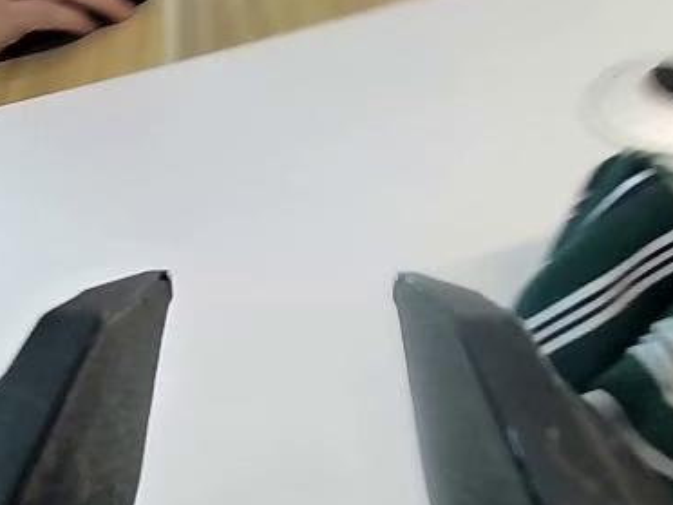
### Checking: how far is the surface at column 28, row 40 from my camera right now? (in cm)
34.5 centimetres

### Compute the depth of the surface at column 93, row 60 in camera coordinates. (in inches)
12.7 inches

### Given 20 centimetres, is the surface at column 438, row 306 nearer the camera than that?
yep

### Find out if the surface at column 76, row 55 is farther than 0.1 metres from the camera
yep

